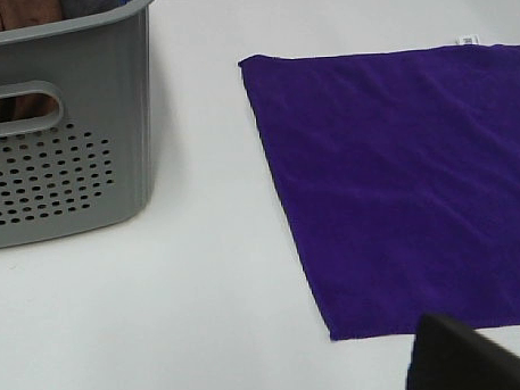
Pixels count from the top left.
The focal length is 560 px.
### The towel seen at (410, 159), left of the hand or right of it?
Right, that's it.

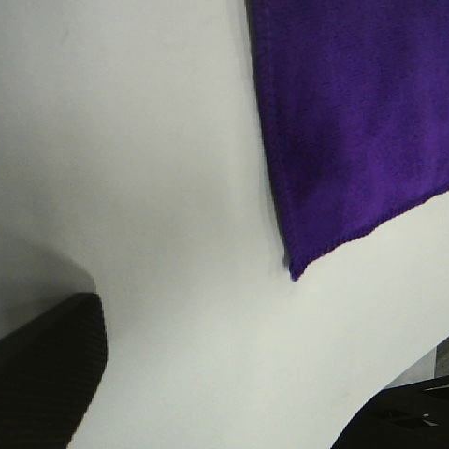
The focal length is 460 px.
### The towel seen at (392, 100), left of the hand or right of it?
Right, that's it.

